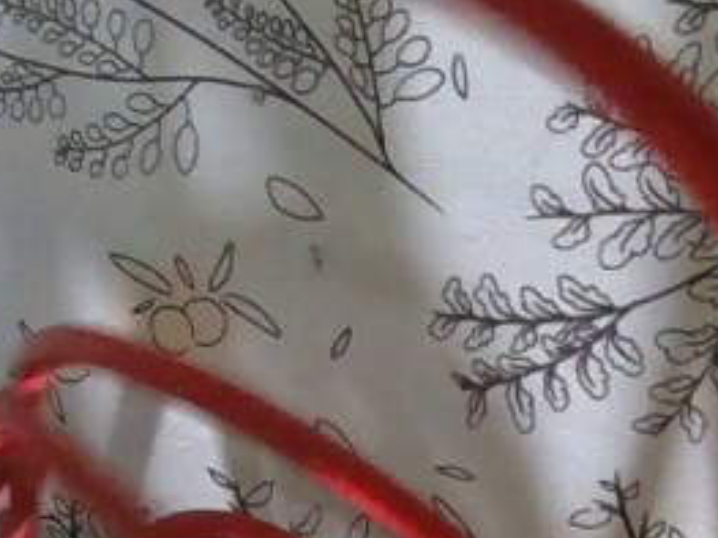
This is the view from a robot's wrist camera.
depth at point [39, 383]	12 centimetres
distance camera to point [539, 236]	10 centimetres
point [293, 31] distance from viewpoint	11 centimetres
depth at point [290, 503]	11 centimetres
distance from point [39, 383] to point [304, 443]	3 centimetres
